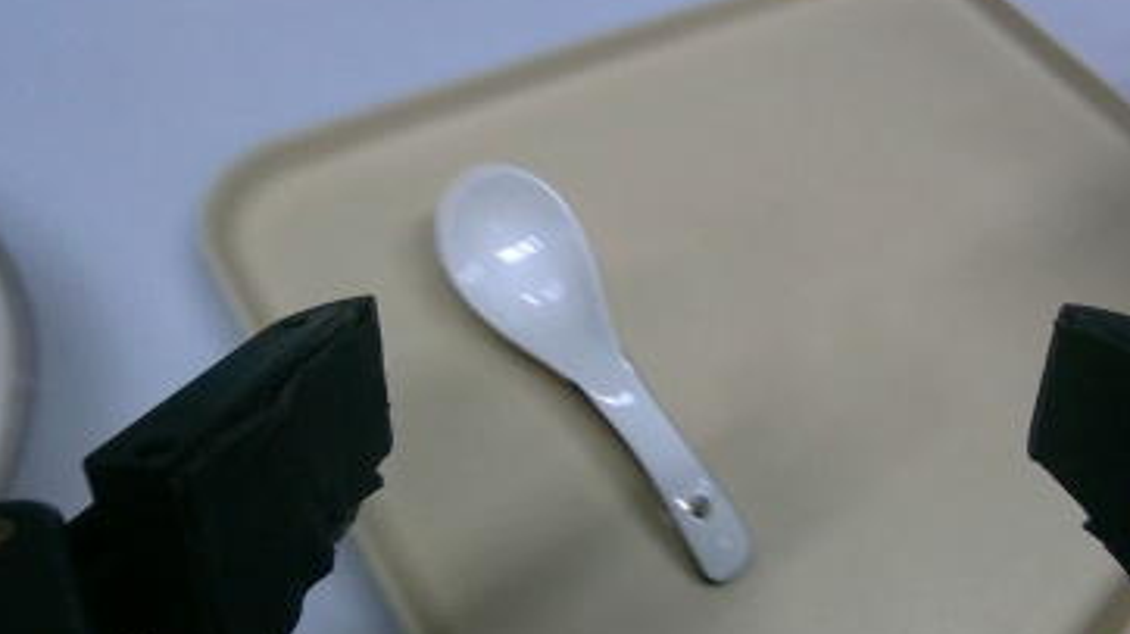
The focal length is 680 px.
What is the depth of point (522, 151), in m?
0.245
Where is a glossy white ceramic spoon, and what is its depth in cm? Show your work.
Pixel: (510, 238)
Opposite edges: (465, 176), (732, 577)
Span in the image = √((732 − 465)² + (577 − 176)²) = 482 px
True span ≈ 13.8 cm
Distance from the camera = focal length × true span ÷ span in the image = 680 × 13.8 ÷ 482 = 19.5 cm
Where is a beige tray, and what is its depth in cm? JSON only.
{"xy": [853, 176], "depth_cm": 27.6}
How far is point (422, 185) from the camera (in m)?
0.228
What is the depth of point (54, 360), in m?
0.177
